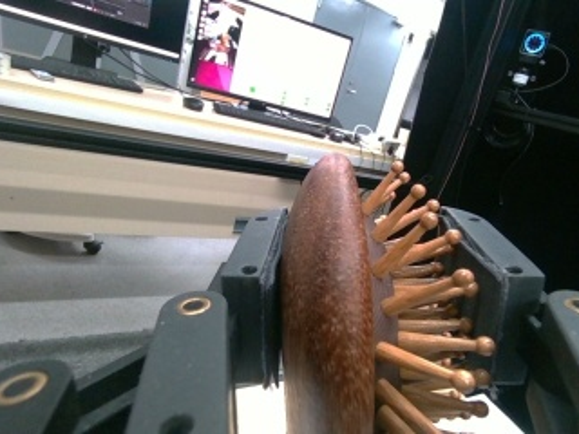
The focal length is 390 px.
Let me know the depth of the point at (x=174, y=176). Around 127.7 centimetres
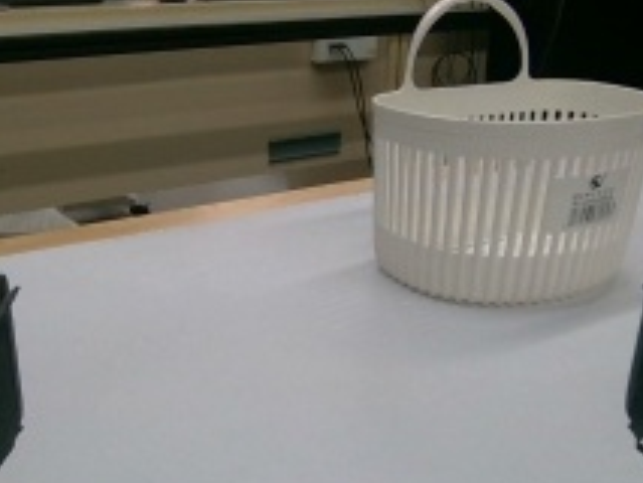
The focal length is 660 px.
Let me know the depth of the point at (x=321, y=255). Around 43.2 centimetres
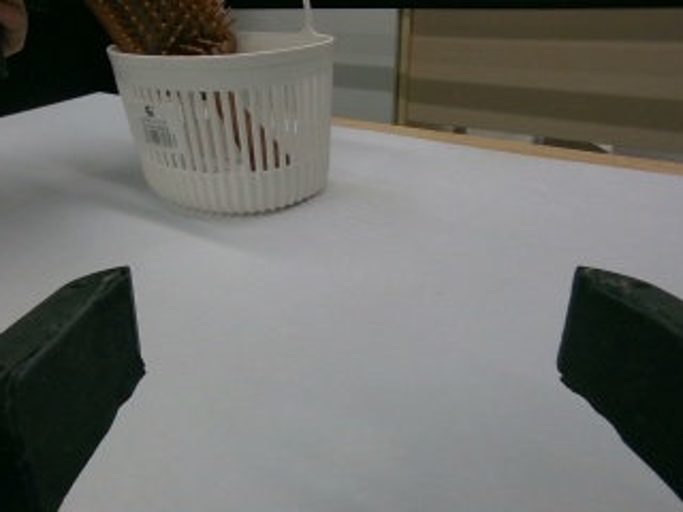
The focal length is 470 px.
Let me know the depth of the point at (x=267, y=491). Around 14.4 centimetres
